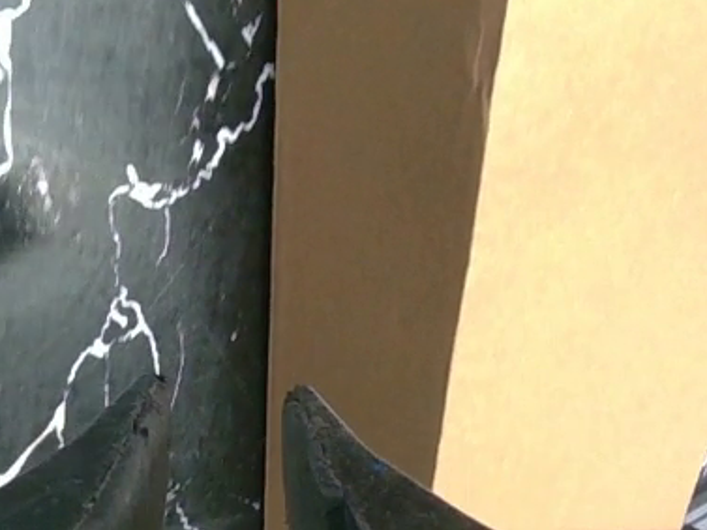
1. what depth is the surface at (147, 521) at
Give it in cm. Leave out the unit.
11.7
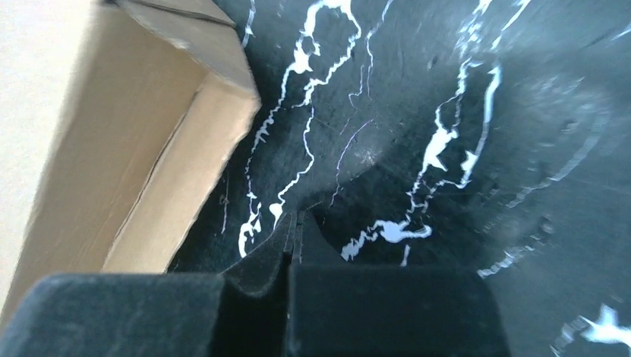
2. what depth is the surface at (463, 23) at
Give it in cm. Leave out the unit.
11.1
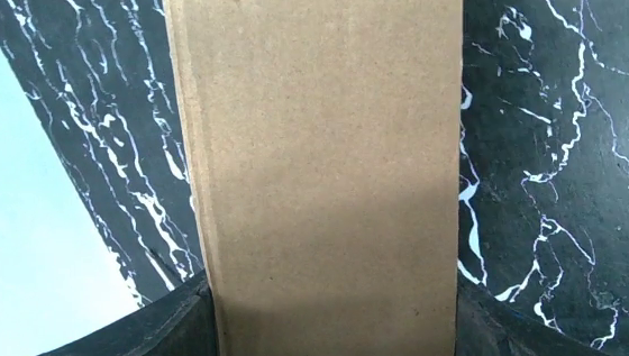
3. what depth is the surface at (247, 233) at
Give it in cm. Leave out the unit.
11.8
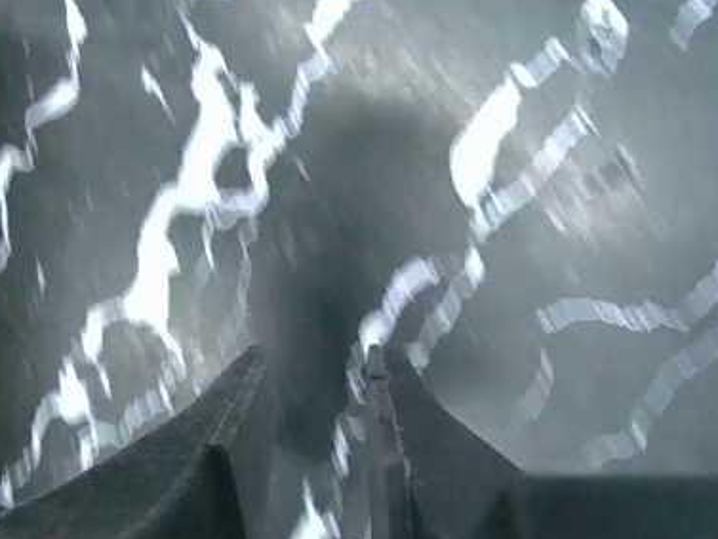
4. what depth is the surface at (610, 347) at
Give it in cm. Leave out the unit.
18.9
